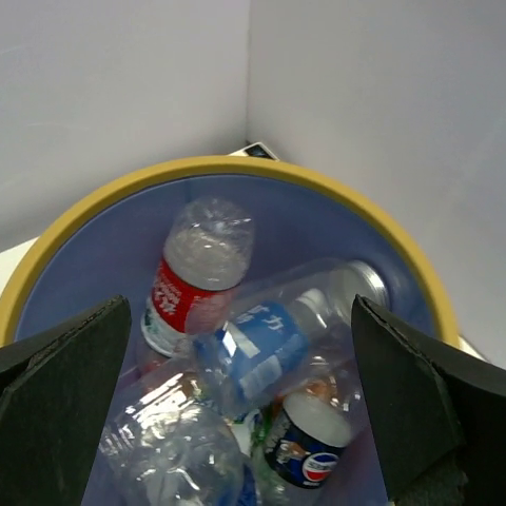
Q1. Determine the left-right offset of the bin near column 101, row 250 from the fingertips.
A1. For the bin near column 101, row 250: 101 mm to the left.

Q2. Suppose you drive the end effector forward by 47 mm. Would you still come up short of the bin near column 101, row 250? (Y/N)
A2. Y

